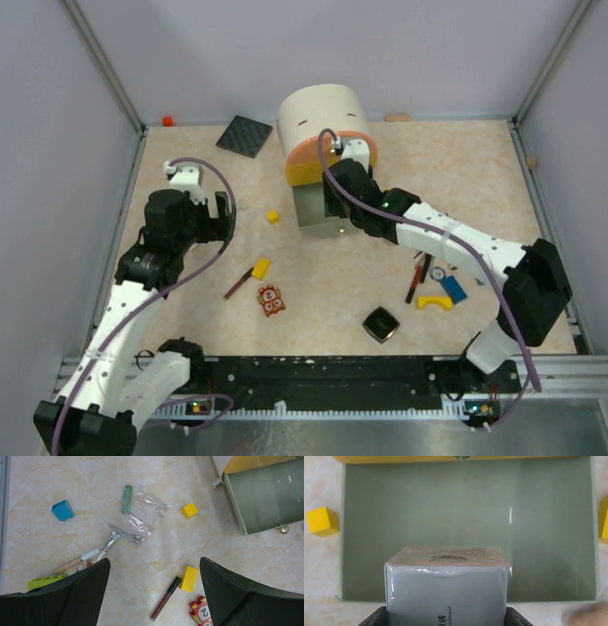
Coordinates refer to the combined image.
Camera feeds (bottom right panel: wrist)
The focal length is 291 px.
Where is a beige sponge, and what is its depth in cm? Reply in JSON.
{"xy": [596, 623], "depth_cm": 28.3}
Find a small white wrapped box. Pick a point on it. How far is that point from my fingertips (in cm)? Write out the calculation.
Where the fingertips would meet: pixel (448, 613), depth ≈ 14.9 cm
Small white wrapped box: pixel (446, 604), depth ≈ 12.6 cm
Ahead = object depth - fingertip depth = 12.6 - 14.9 = -2.3 cm
Right of the fingertips ≈ 0.0 cm
Down from the fingertips ≈ -0.7 cm
Total distance = √(ahead² + right² + down²) = √((-2.3)² + 0.0² + (-0.7)²) = 2.4 cm
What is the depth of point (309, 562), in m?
0.34
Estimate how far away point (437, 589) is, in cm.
12.5
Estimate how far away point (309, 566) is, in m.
0.34
